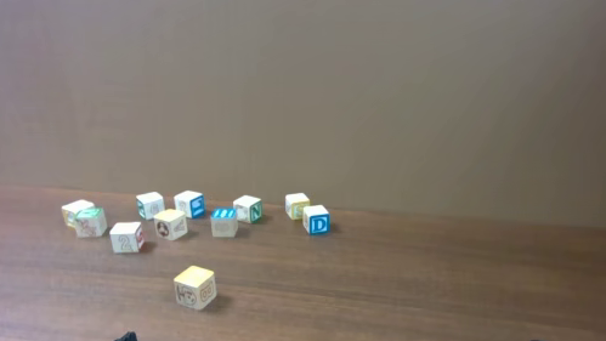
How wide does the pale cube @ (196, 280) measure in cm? 3.9
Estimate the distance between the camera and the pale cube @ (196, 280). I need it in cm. 39.6
